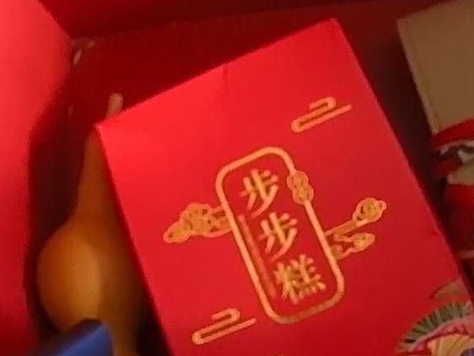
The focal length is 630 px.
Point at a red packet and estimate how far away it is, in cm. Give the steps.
Pixel: (331, 346)
Edge pixels: (166, 338), (435, 220)
Size in pixels = √((435 − 166)² + (338 − 220)²) = 294 px
Actual size ≈ 8.0 cm
Distance from the camera = focal length × actual size / size in pixels = 630 × 8.0 / 294 = 17.1 cm
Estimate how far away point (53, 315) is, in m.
0.175
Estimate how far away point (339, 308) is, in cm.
16.3
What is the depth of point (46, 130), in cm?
20.8
